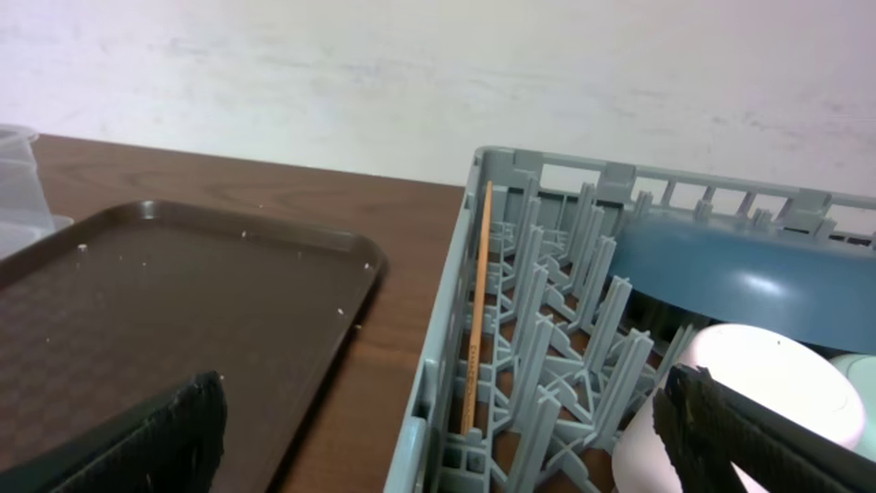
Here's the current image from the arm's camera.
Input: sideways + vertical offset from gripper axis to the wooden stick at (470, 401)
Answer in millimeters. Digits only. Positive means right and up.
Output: [22, -137]
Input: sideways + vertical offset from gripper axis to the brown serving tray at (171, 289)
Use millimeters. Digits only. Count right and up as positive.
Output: [-224, -119]
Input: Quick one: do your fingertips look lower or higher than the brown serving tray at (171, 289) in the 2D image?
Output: lower
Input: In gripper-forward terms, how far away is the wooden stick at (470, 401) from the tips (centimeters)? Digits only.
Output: 14.3
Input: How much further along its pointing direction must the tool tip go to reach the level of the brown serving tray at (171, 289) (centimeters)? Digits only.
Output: 25.1
